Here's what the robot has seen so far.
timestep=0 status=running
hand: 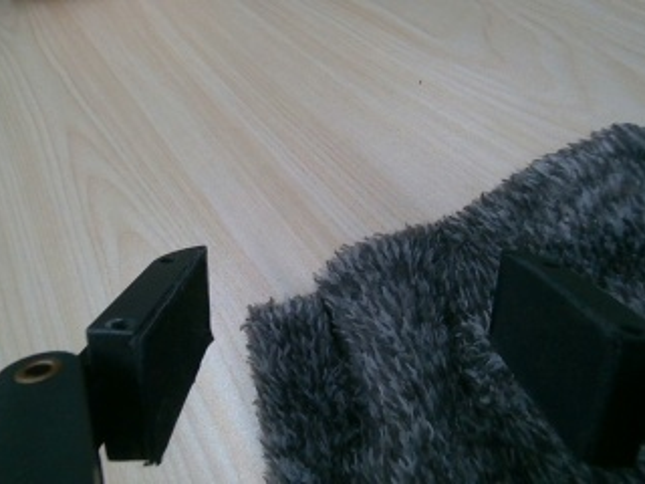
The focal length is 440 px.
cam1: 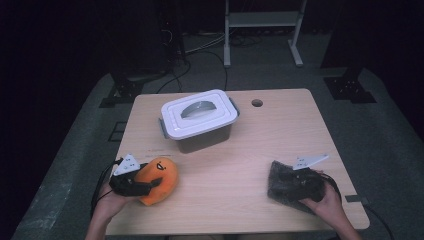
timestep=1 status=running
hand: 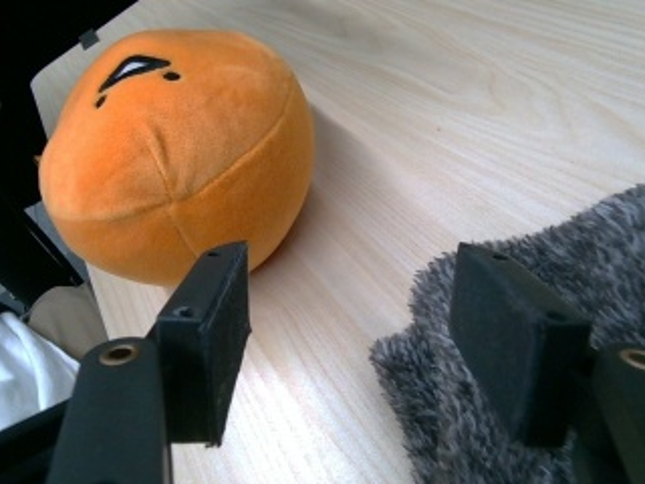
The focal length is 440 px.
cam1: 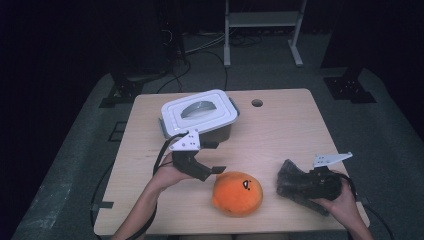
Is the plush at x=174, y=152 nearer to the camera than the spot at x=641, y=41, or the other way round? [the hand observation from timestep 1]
plush at x=174, y=152
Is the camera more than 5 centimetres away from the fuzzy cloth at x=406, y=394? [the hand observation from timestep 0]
yes
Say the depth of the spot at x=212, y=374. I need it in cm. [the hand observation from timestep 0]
14.1
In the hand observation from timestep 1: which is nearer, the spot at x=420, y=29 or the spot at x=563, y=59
spot at x=563, y=59
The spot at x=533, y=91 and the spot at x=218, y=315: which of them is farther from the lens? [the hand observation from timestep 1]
spot at x=533, y=91
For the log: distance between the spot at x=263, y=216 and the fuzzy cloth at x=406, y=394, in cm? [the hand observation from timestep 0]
9.3
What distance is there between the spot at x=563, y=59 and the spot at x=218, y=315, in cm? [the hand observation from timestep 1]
23.5
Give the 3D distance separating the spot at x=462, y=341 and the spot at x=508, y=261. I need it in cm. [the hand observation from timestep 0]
3.6
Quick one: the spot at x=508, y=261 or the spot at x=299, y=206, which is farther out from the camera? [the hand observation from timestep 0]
spot at x=299, y=206
